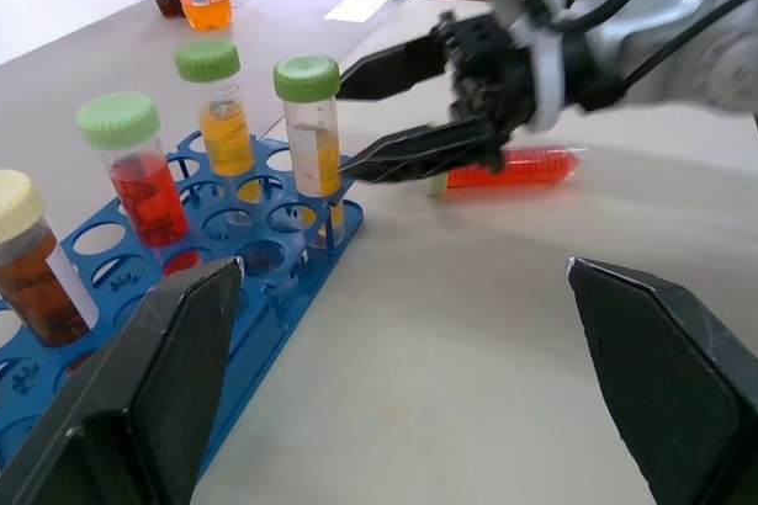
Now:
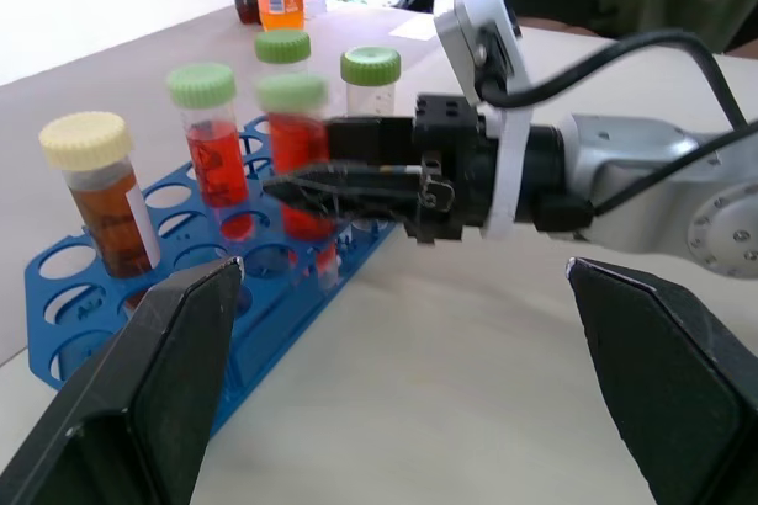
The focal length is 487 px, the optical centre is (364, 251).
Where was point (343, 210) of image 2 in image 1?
moved
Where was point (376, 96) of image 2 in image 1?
[317, 108]
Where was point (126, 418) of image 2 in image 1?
on the gripper
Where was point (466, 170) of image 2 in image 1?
moved
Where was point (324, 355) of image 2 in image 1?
[291, 394]
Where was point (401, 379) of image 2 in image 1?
[374, 412]
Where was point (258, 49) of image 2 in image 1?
[179, 66]
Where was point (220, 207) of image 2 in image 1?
[159, 246]
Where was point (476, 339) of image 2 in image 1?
[447, 357]
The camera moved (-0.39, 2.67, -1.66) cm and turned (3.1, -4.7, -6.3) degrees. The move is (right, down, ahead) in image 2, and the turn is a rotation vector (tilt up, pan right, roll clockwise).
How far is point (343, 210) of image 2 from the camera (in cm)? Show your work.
In image 1: it moved, so can't triangulate
Estimated depth: about 23.2 cm
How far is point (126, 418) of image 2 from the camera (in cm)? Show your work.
In image 1: it moves with the camera, so can't triangulate
Estimated depth: about 5.8 cm
